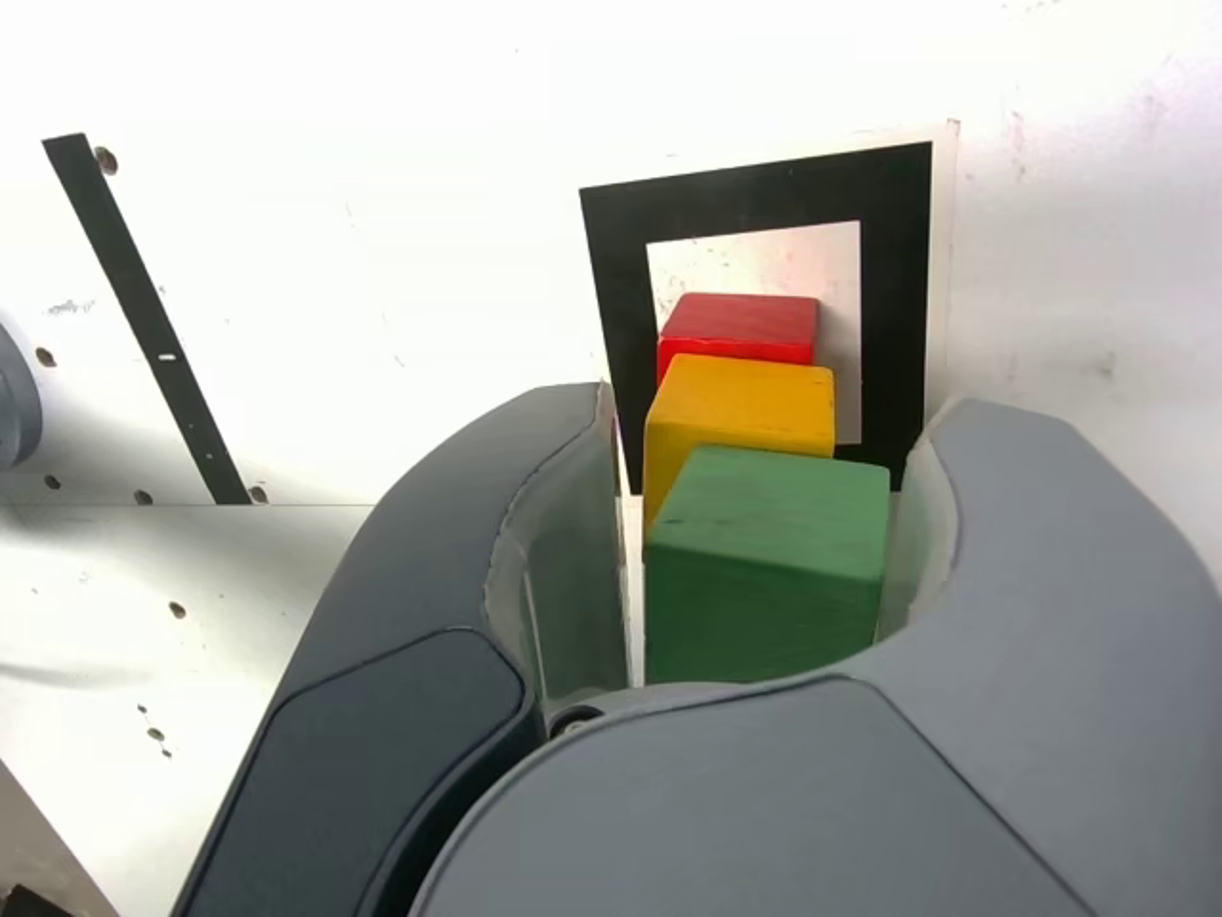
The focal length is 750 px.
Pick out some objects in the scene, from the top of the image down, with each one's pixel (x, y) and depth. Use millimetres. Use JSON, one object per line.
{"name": "red block", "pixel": [781, 329], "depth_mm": 197}
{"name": "yellow block", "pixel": [701, 400], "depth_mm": 169}

